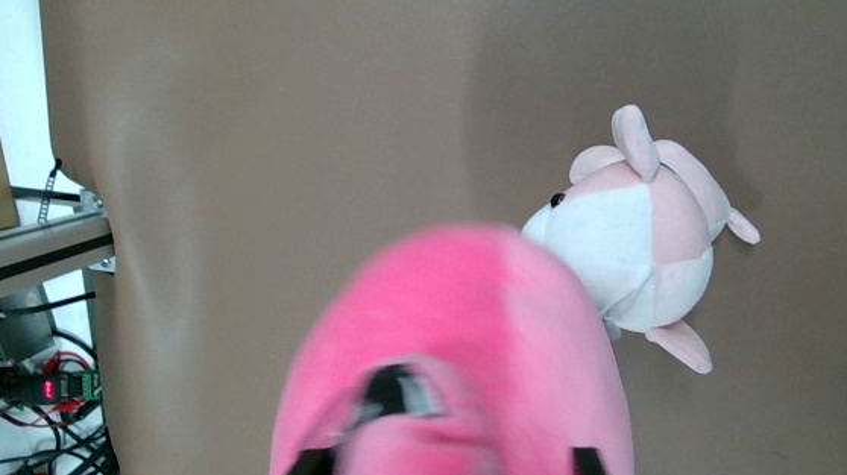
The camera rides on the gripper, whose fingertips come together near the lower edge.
how far from the toy at (516,331) are the gripper tips right now
(Unit: centimetres)
Answer:
4.9
Operator question: is the pale pink-and-white puppy plush at (638,232) to the gripper's left in this view?
Answer:
no
What's the approach-axis offset to the pale pink-and-white puppy plush at (638,232) from the fingertips, in centimetres?
Answer:
17.1
